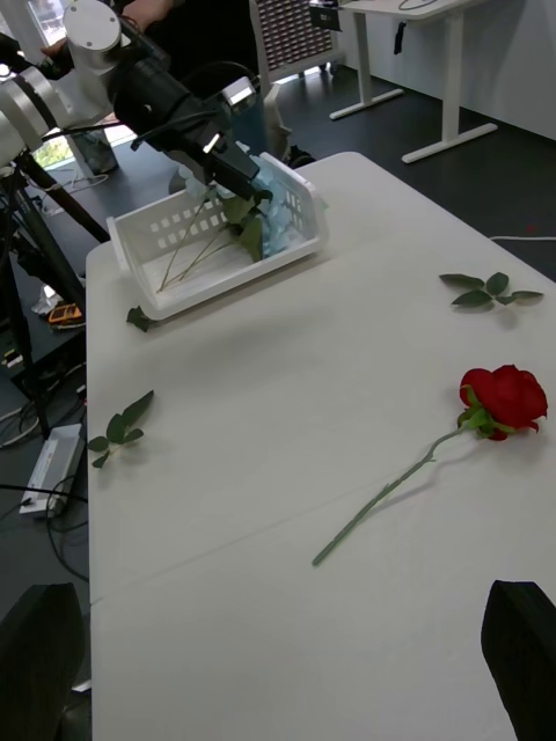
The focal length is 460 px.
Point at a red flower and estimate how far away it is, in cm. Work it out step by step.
Pixel: (512, 397)
Endpoints: (493, 421), (517, 368)
Size in pixels = sqrt((517 - 493)^2 + (421 - 368)^2) = 58 px
True size ≈ 6.3 cm
Distance from the camera = focal length * true size / size in pixels = 460 * 6.3 / 58 = 50.0 cm
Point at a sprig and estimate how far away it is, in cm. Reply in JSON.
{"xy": [121, 431], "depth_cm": 65.7}
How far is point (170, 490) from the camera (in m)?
0.573
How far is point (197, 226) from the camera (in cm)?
98.9
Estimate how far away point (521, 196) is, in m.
2.114
